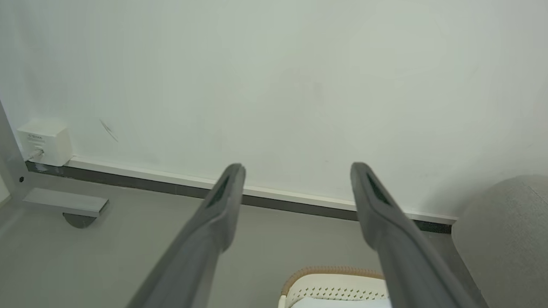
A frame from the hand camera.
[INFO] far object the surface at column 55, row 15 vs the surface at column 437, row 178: surface at column 437, row 178
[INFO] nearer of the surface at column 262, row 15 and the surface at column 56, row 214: surface at column 262, row 15
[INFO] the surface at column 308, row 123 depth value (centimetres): 61.4
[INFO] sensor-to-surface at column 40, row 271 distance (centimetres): 53.1
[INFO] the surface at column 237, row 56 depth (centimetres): 53.8
